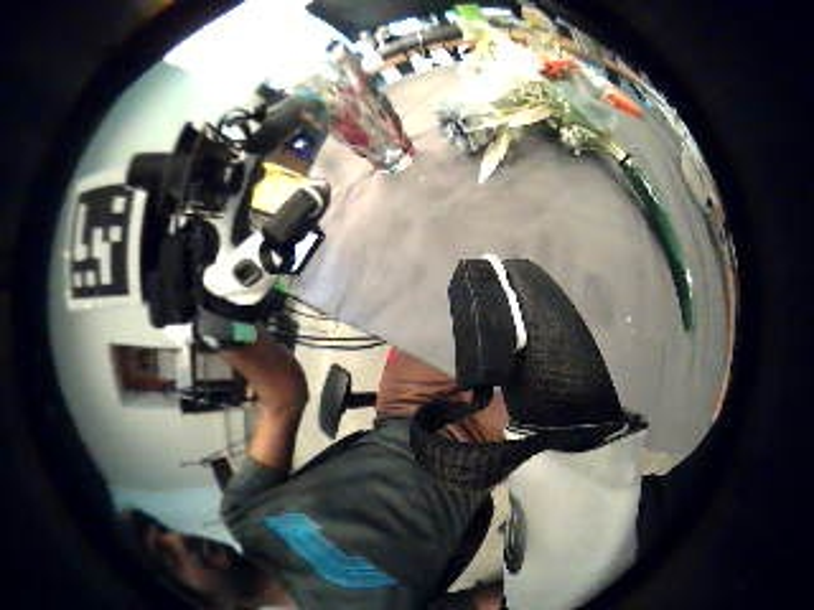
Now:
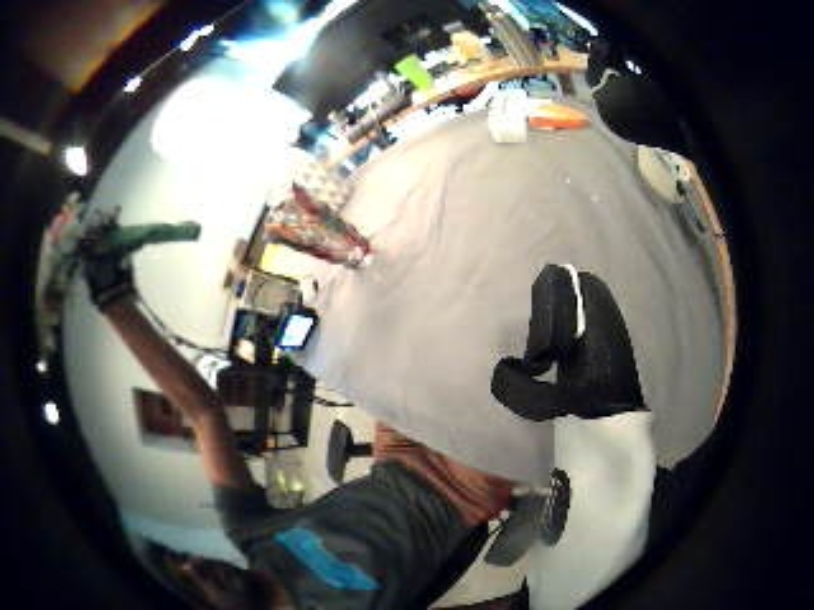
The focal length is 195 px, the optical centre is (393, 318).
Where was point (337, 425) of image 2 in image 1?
[334, 371]
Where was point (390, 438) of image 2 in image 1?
[401, 385]
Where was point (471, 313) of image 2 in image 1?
[563, 229]
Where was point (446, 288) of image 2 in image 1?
[527, 197]
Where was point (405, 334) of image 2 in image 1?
[470, 244]
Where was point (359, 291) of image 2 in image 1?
[392, 196]
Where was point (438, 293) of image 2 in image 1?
[517, 201]
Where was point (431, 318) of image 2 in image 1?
[509, 228]
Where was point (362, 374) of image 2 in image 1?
[395, 298]
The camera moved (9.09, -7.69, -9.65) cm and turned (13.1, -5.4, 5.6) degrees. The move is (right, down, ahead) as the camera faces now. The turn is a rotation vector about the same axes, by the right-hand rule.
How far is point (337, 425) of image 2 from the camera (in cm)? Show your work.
Same point in image 1: (334, 371)
Lens distortion: too large to triangulate
Depth ≈ 57.3 cm
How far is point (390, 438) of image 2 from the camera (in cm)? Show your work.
Same point in image 1: (401, 385)
Lens distortion: too large to triangulate
Depth ≈ 46.6 cm
